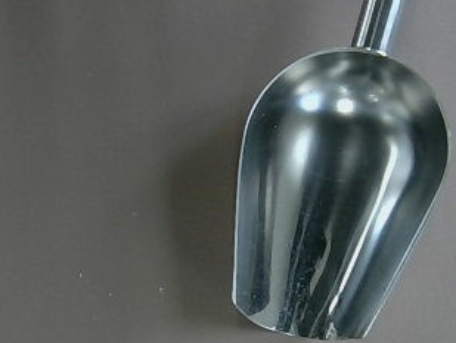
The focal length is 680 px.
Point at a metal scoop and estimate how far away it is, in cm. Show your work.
Position in the image: (343, 151)
Edge pixels: (266, 89), (442, 119)
Size in pixels = sqrt((442 - 266)^2 + (119 - 89)^2) = 179 px
True size ≈ 8.4 cm
Depth = focal length * true size / size in pixels = 680 * 8.4 / 179 = 31.9 cm
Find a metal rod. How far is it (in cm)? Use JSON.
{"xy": [372, 33], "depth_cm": 31.8}
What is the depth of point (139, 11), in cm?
36.1
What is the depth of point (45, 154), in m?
0.364
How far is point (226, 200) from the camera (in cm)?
36.4
